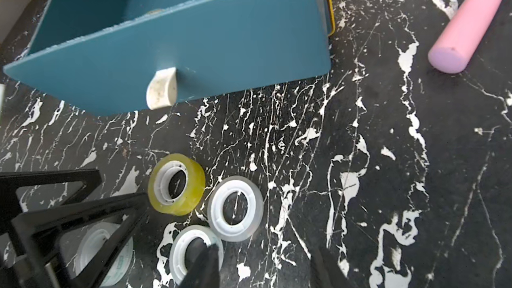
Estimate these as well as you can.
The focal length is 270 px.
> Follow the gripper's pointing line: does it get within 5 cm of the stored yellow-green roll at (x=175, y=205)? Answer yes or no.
No
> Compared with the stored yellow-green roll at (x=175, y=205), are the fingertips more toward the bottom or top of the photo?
Bottom
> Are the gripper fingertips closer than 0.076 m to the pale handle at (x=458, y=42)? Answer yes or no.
No
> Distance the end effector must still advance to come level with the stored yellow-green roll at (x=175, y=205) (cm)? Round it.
11
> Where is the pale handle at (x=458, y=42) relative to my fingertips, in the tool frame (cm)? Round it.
14 right, then 4 up, then 13 forward
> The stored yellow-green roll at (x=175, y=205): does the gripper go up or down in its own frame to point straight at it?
down
